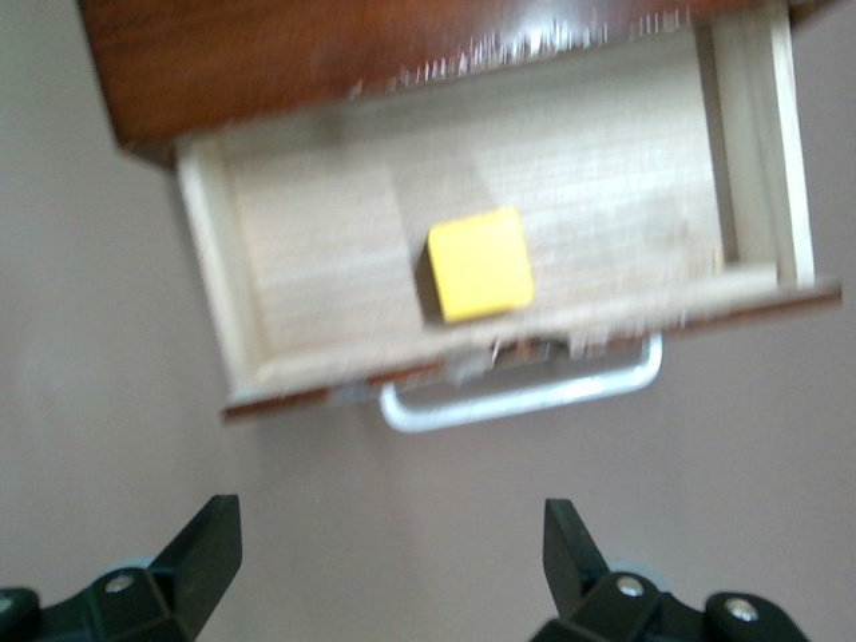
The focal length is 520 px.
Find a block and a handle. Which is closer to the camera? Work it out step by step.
Block: pixel (479, 262), depth ≈ 27.7 cm
Handle: pixel (522, 399), depth ≈ 34.3 cm
Depths: 27.7 < 34.3
Answer: block
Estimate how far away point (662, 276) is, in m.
0.33
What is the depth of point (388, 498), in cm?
46.5
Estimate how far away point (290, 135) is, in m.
0.32
